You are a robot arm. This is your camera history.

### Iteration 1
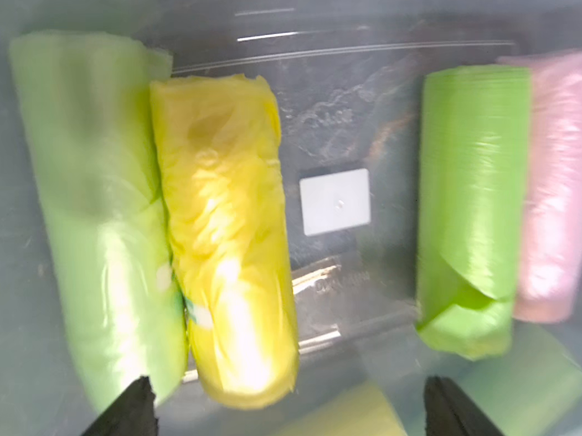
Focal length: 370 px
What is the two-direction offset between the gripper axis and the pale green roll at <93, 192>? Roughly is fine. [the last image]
7 cm to the left and 3 cm up

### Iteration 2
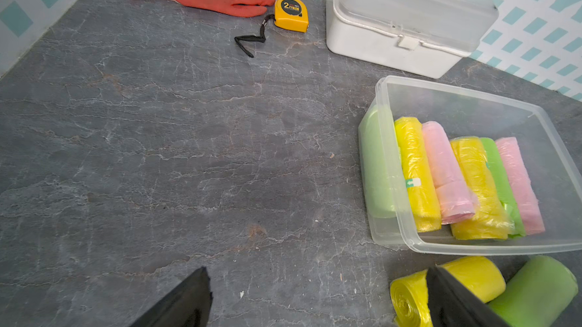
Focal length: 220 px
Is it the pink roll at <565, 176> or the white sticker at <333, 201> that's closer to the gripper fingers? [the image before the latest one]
The white sticker
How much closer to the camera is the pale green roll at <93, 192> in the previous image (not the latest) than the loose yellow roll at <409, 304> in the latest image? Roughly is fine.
10 cm
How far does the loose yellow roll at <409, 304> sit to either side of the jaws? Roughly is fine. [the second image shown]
10 cm to the right
